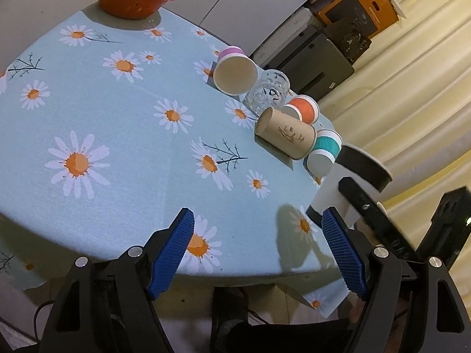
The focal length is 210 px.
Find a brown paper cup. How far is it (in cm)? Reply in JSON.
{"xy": [285, 132], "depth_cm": 32.1}
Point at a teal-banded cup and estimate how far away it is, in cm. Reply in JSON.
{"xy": [320, 159], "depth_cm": 38.4}
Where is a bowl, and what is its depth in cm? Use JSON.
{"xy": [138, 8], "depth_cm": 23.8}
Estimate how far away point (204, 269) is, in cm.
16.5
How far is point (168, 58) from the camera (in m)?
0.284
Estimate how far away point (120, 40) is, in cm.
22.5
